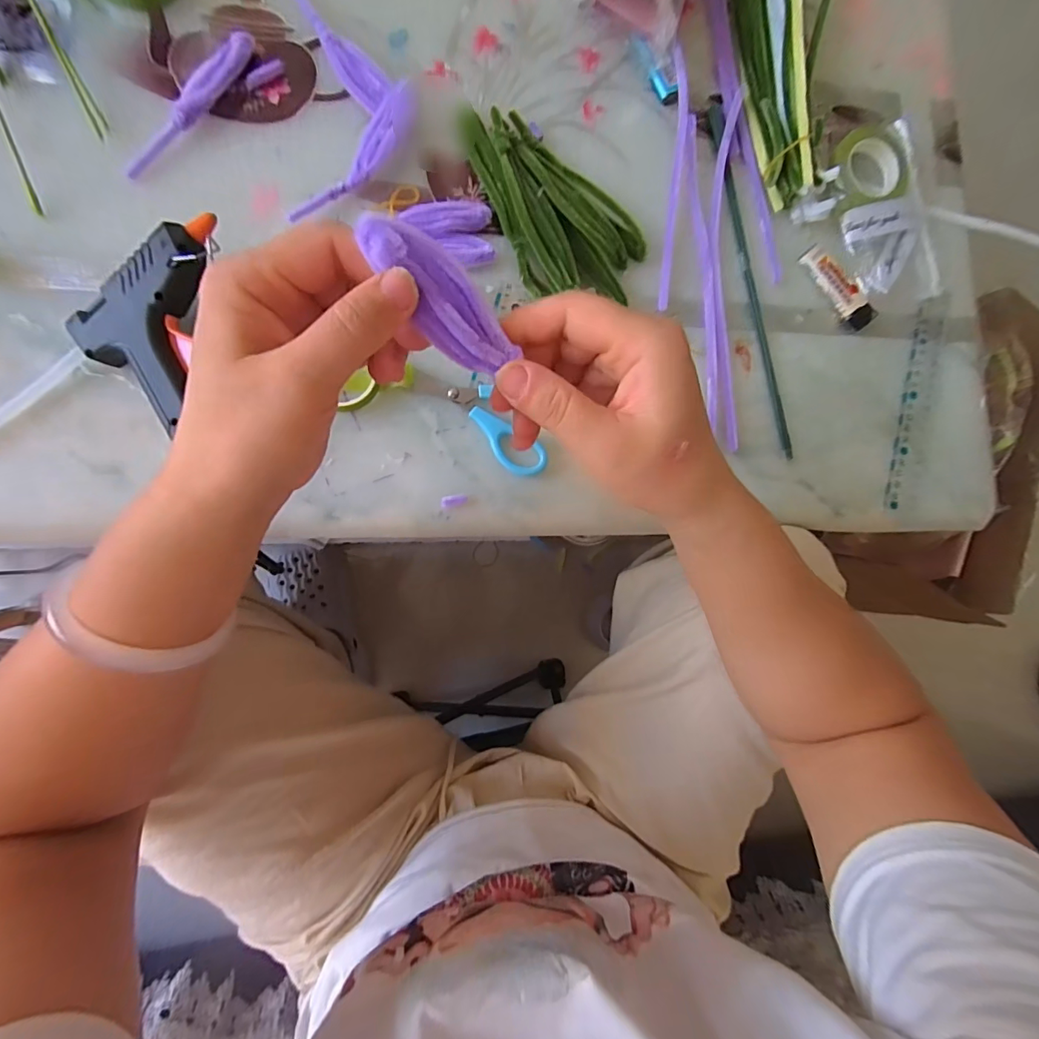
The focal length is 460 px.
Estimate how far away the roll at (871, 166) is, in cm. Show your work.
Opposite edges: (861, 126), (878, 202)
True size ~ 6.4 cm
Size in pixels = sqrt((878 - 861)**2 + (202 - 126)**2) = 78 px
Distance from the camera = focal length * true size / size in pixels = 460 * 6.4 / 78 = 37.7 cm
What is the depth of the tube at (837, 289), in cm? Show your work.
Opposite edges: (810, 248), (865, 328)
True size ~ 7.9 cm
Size in pixels = sqrt((865 - 810)**2 + (328 - 248)**2) = 97 px
Distance from the camera = focal length * true size / size in pixels = 460 * 7.9 / 97 = 37.5 cm
